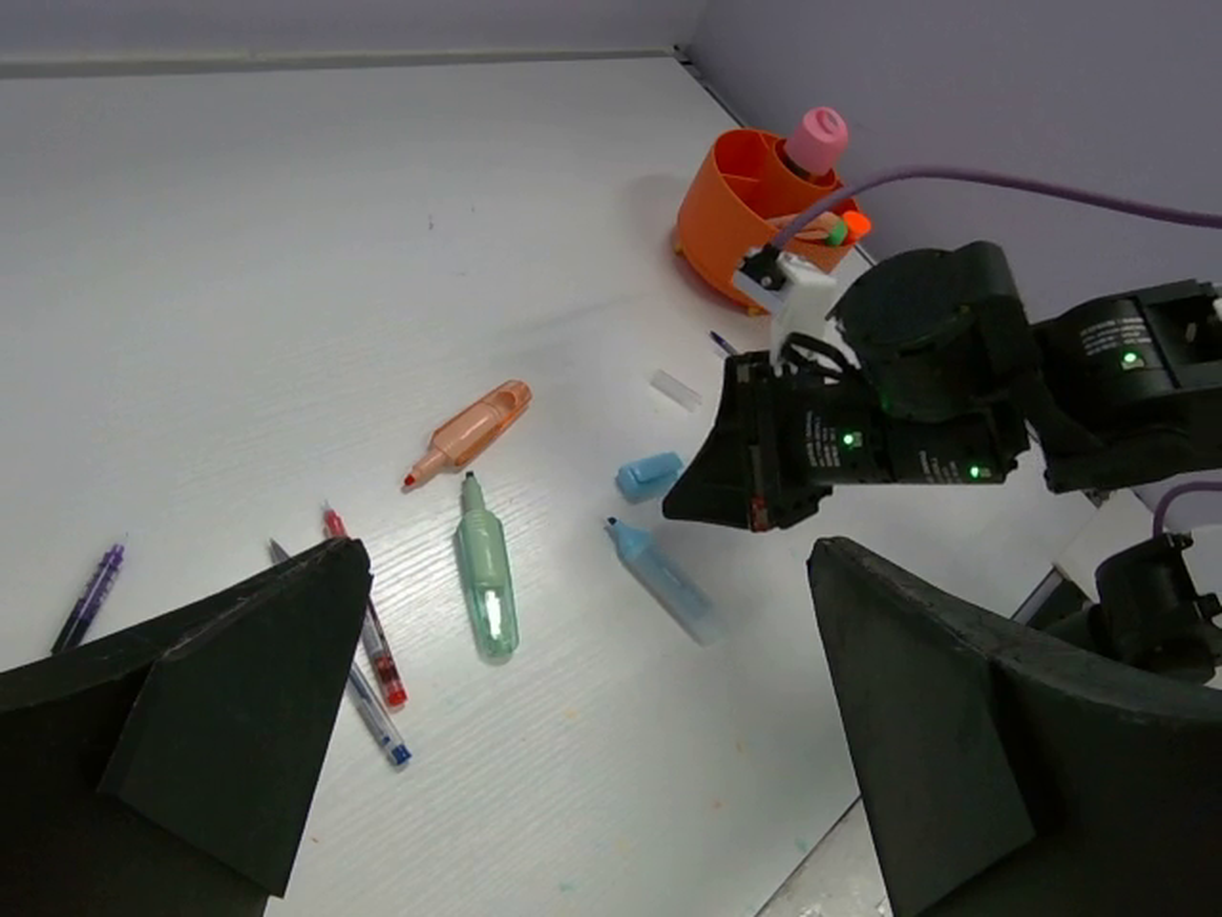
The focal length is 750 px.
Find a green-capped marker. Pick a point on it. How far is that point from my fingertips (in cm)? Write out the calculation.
Where the fingertips would meet: at (586, 551), depth ≈ 14.9 cm
Green-capped marker: at (482, 535), depth ≈ 43.3 cm
Forward = object depth − fingertip depth = 43.3 − 14.9 = 28.4 cm
Right of the fingertips ≈ -7.2 cm
Down from the fingertips ≈ 2.2 cm
Total distance = √(forward² + right² + down²) = √(28.4² + (-7.2)² + 2.2²) = 29.4 cm
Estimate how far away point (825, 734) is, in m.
0.471
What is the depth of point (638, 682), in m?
0.439
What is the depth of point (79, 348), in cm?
41.2
